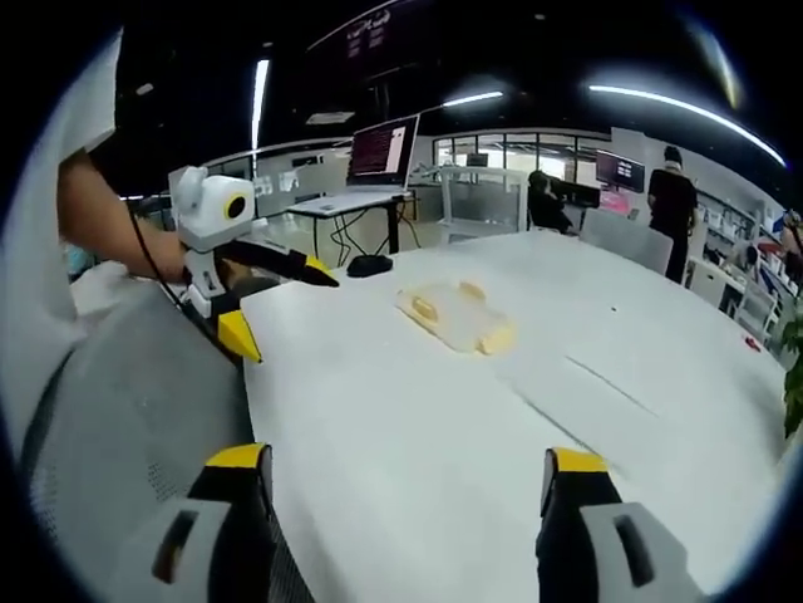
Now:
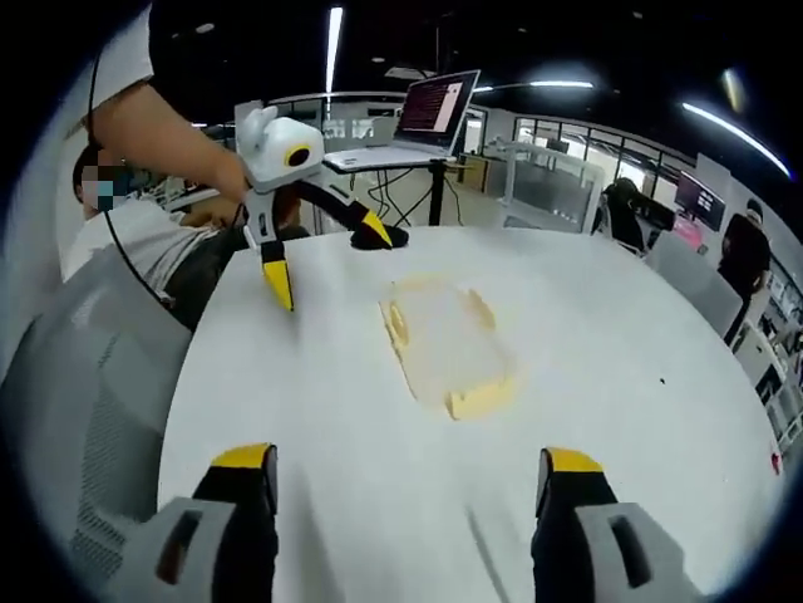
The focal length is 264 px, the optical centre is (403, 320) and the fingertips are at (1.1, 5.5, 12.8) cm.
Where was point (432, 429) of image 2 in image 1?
[471, 366]
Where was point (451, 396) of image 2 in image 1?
[481, 340]
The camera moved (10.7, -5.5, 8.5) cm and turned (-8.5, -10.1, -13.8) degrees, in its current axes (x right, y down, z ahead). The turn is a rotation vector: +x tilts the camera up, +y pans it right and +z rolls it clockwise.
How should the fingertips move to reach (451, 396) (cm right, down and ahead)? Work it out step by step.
In image 1: (481, 340)
Lens distortion: small
With the camera's turn undone = (481, 340) rotated by (8.5, 10.1, 13.8) degrees = (531, 326)
Parallax in x = 531 - 451 = 80 px
Pixels from centre = 531 - 403 = 128 px
Depth = (focal length * move right - pixels from centre * move ahead) / parallax = (264 * 10.7 - 128 * 8.5) / 80 = (2824.8 - 1088) / 80 = 1736.8 / 80 = 21.7 cm
Right of the camera ≈ 4.1 cm
Down from the camera ≈ 6.4 cm
From the fingertips = (right, down, depth) - fingertips = (4.1, 6.4, 21.7) - (1.1, 5.5, 12.8) = (3.0, 0.9, 8.9) cm
Would the fingertips close on that exact spot? no
